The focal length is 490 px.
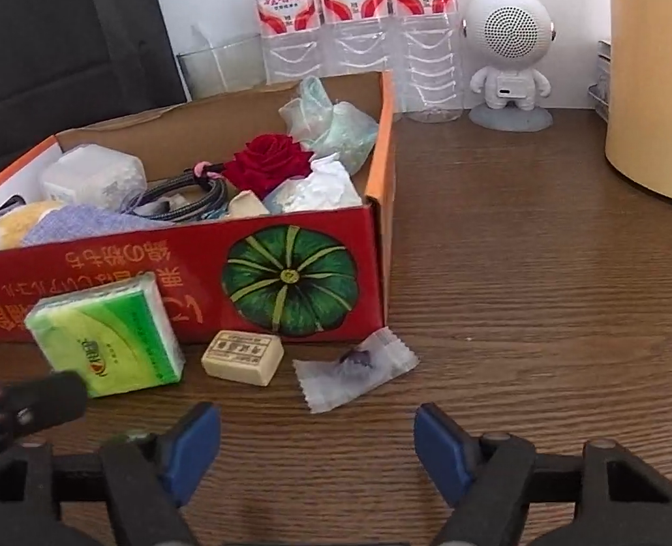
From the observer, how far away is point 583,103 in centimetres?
44.9

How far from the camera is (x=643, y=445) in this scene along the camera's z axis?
150 millimetres

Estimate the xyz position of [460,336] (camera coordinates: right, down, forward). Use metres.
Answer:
(0.057, 0.029, 0.215)

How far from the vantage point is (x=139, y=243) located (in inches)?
7.79

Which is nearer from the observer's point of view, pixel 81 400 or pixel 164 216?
pixel 81 400

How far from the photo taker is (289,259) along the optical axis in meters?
0.20

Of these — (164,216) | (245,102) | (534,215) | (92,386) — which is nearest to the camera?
(92,386)

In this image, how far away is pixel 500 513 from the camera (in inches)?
2.53

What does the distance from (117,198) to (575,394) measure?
0.34m

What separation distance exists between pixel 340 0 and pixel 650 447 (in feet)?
1.32

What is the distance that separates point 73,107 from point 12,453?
0.43 meters

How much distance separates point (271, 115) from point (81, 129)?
19.2cm

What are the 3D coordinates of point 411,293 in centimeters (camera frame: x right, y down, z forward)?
(3.8, 1.0, 24.5)

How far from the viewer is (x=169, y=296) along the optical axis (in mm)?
216

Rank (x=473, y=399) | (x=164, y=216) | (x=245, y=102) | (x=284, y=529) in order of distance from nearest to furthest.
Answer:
(x=284, y=529) → (x=473, y=399) → (x=164, y=216) → (x=245, y=102)

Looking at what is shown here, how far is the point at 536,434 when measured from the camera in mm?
166

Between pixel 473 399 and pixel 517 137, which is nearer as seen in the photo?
pixel 473 399

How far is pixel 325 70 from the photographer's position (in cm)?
42.8

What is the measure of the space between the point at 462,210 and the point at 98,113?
346 mm

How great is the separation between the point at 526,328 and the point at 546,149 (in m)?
0.22

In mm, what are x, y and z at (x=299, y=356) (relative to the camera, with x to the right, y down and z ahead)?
(-16, 38, 218)

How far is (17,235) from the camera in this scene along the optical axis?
0.27 m
